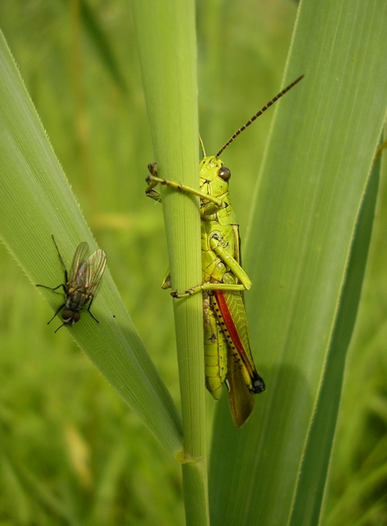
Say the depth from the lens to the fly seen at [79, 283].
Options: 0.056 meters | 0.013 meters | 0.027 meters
0.056 meters
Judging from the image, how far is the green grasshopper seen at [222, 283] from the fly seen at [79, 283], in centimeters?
2.2 centimeters
